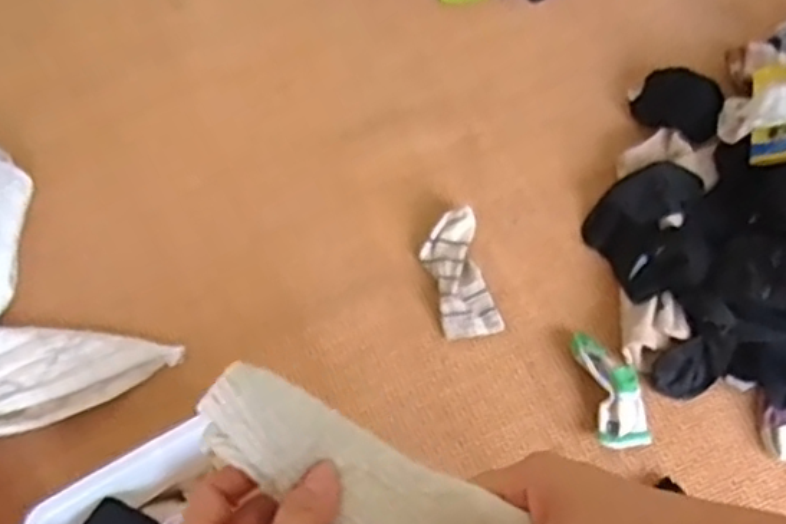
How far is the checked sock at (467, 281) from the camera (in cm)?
93.1
